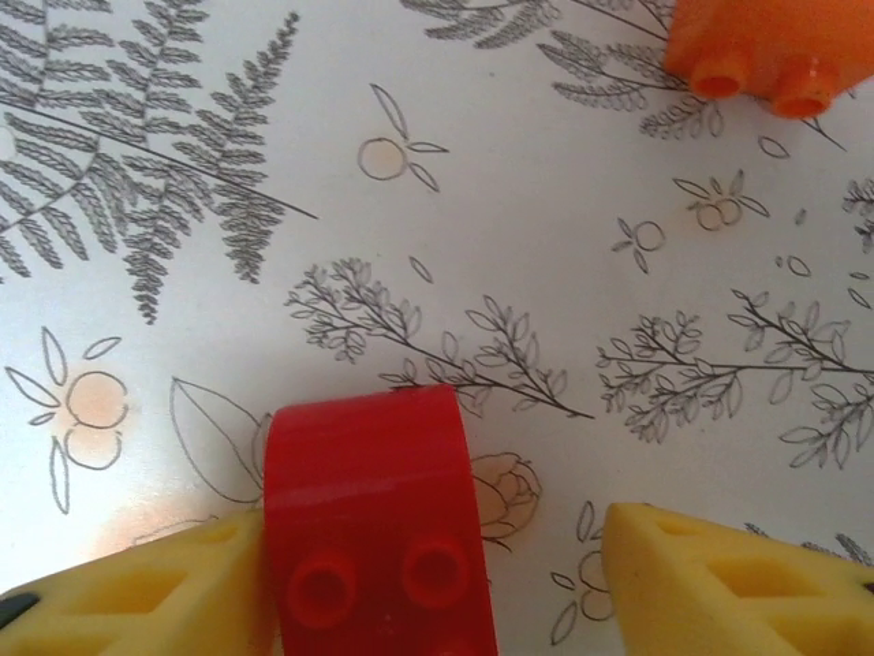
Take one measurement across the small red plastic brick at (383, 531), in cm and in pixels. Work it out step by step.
Real size ≈ 3.0 cm
Opposite edges: (268, 548), (476, 518)
Size in the image = sqrt((476 - 268)^2 + (548 - 518)^2) = 210 px
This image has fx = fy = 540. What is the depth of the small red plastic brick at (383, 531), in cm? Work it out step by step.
Distance from the camera = focal length * real size / size in the image = 540 * 3.0 / 210 = 7.7 cm
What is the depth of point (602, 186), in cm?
10.1
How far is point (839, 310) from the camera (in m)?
0.104
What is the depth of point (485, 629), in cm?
7.8
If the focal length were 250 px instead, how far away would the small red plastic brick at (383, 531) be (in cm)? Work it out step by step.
Distance from the camera = focal length * real size / size in the image = 250 * 3.0 / 210 = 3.6 cm
